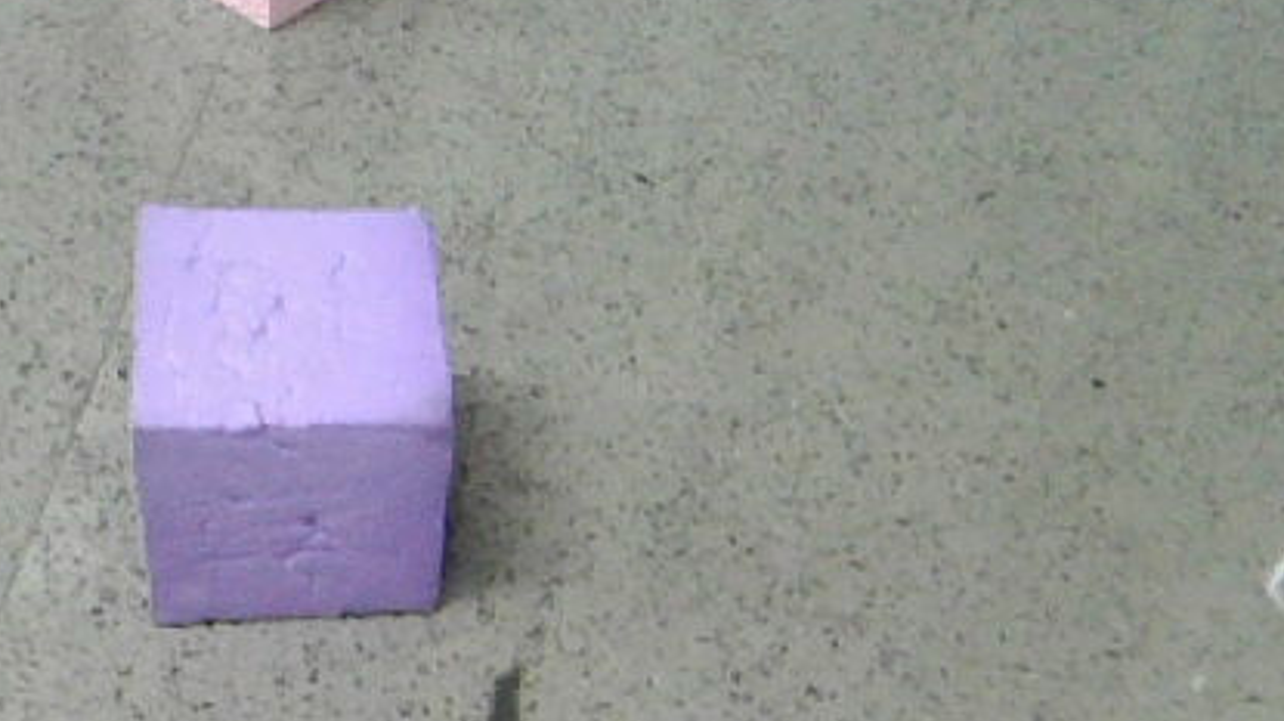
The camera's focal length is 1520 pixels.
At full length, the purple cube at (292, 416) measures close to 8.1cm.
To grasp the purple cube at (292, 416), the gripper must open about 5.6cm.
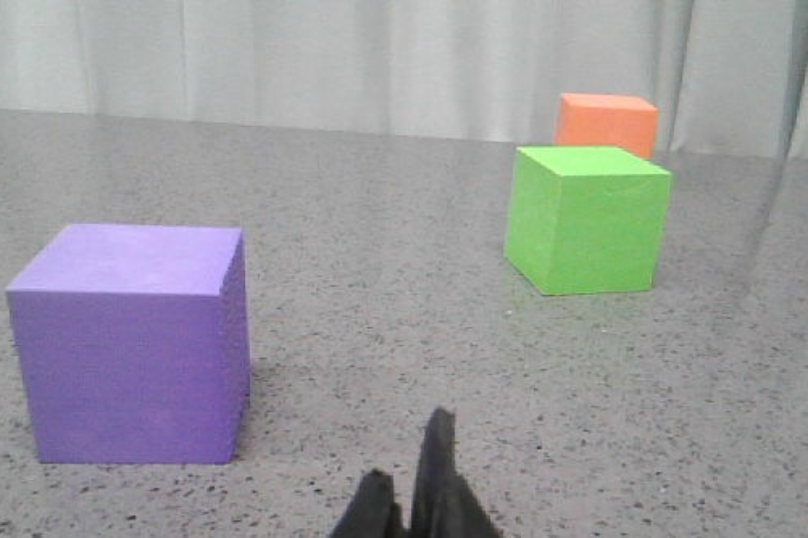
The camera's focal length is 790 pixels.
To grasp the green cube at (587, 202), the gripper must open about 8.1cm.
